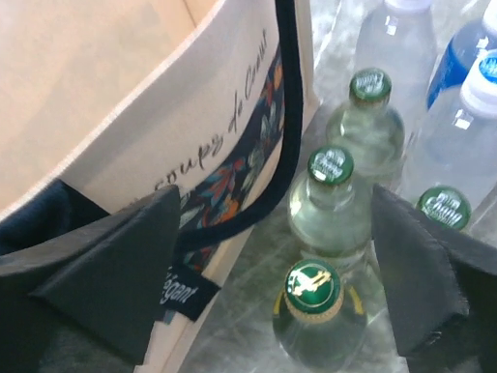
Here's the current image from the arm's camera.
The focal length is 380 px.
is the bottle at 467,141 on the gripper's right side yes
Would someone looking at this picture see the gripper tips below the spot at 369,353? No.
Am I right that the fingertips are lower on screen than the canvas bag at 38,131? Yes.
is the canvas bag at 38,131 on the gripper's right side no
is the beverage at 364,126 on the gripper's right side yes
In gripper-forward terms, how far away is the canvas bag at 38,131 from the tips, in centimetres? Roughly 11.4 cm ahead of the tips.
